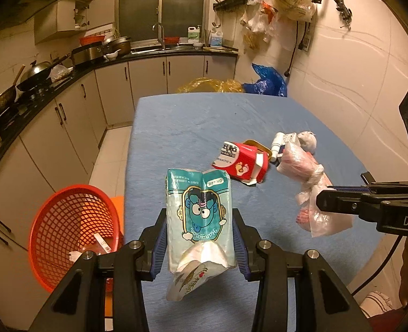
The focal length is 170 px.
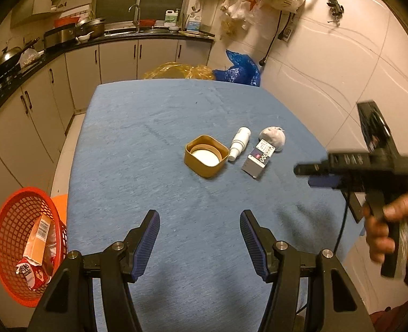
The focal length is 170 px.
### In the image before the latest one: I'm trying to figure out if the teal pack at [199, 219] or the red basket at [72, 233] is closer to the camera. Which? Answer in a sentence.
The teal pack is closest.

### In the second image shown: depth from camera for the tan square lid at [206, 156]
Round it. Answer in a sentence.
It's roughly 30 cm from the lens.

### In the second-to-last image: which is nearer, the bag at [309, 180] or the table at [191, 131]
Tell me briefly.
Should be the bag.

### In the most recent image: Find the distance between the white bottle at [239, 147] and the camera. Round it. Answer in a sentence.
It's about 32 cm away.

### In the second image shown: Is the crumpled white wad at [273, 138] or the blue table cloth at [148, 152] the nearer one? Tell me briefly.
Should be the blue table cloth.

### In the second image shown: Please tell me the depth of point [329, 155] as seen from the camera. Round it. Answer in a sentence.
It's roughly 16 cm from the lens.

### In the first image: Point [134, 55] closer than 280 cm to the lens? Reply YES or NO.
YES

